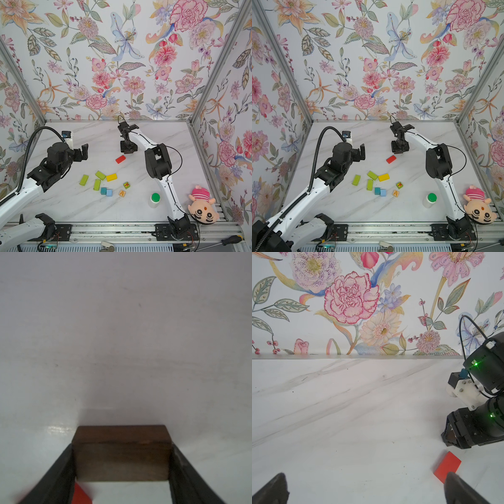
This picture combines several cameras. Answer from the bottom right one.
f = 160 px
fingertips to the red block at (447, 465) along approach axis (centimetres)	17
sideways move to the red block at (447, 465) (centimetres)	17 to the right
